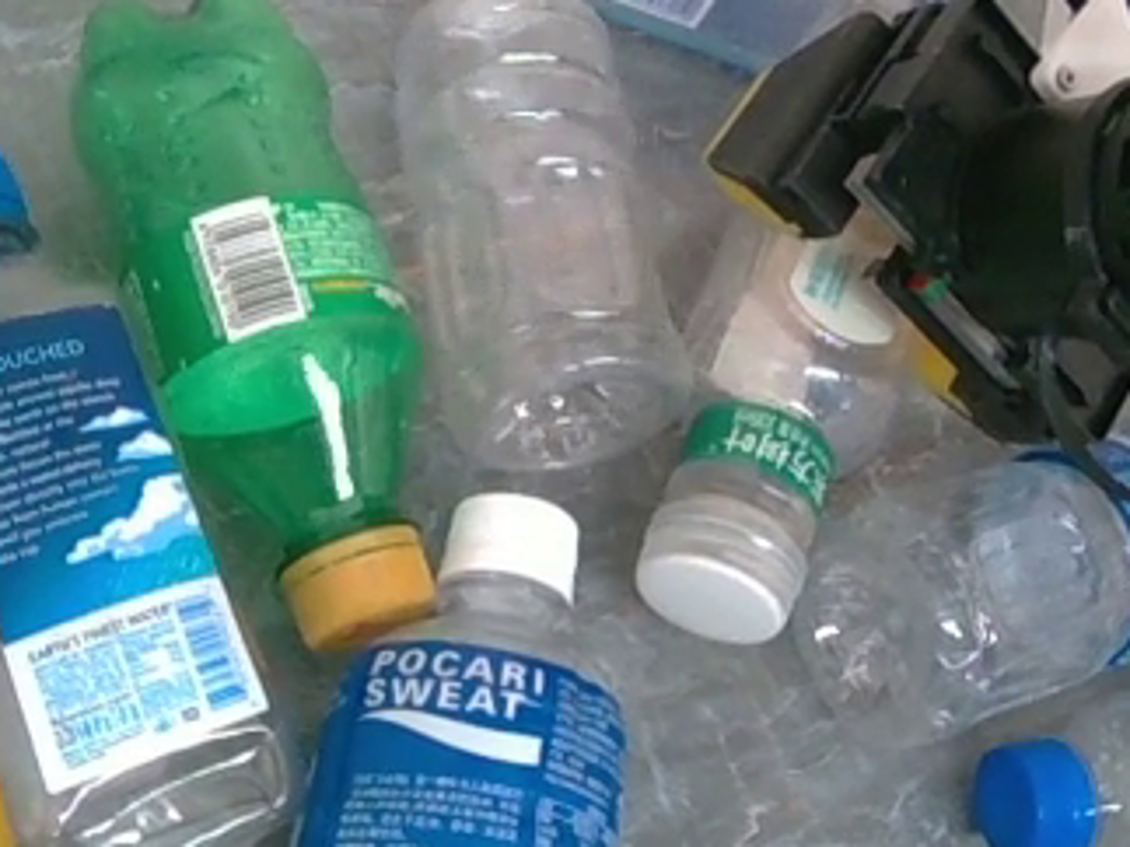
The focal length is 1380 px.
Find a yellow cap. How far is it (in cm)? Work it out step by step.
Position in the image: (362, 586)
Opposite edges: (295, 614), (425, 562)
Size in pixels = √((425 - 295)² + (614 - 562)²) = 140 px
True size ≈ 2.9 cm
Depth = focal length × true size / size in pixels = 1380 × 2.9 / 140 = 28.6 cm
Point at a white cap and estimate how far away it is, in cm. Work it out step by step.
Position in the image: (509, 533)
Opposite edges: (450, 531), (574, 553)
Size in pixels = √((574 - 450)² + (553 - 531)²) = 126 px
True size ≈ 2.8 cm
Depth = focal length × true size / size in pixels = 1380 × 2.8 / 126 = 30.7 cm
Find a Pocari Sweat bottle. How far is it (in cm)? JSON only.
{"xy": [460, 820], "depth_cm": 25.5}
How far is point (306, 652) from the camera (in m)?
0.316
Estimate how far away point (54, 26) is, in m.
0.371
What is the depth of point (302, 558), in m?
0.291
